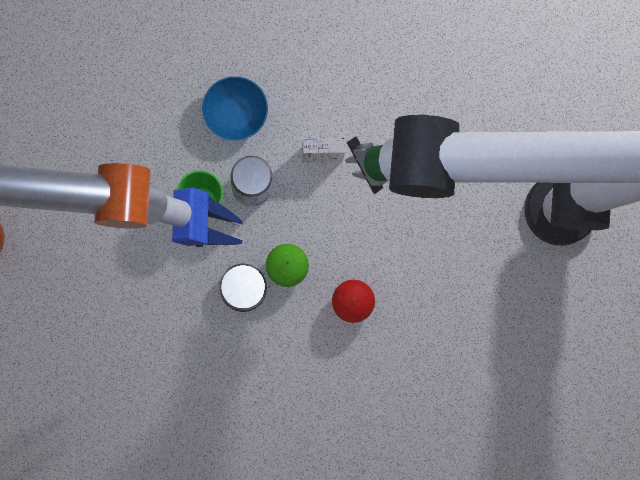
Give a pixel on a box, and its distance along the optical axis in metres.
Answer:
[323, 149], 2.384 metres

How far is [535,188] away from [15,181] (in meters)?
1.006

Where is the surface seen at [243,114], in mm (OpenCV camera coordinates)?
(-141, -232, 2467)

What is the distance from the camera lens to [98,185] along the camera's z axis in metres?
1.892

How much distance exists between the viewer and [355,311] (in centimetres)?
236.2

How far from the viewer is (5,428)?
7.778 feet

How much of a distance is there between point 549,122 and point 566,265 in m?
0.270

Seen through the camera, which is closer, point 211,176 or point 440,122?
point 440,122

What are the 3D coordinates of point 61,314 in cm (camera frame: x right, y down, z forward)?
(-46.6, 13.4, 240.4)

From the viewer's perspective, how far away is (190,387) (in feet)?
7.860

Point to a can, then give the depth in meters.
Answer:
[251,181], 2.342 meters

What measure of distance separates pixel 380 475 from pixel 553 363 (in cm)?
37.5

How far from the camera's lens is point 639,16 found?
2533 millimetres

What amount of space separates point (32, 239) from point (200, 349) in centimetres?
36.5

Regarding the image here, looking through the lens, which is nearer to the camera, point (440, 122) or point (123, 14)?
point (440, 122)

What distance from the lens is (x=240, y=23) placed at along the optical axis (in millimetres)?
2496

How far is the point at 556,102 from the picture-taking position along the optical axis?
250.2 cm

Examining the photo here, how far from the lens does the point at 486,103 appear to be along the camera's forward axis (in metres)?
2.495
